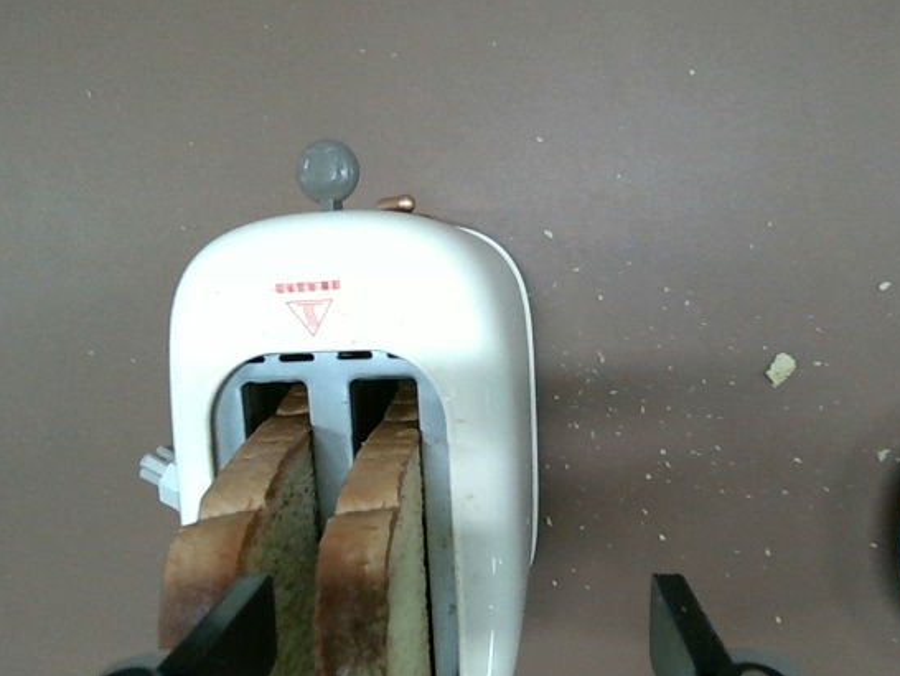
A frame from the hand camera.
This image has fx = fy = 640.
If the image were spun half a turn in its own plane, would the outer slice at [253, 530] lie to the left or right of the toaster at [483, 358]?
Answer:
Right
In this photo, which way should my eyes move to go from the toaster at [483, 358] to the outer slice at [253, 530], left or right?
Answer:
Left
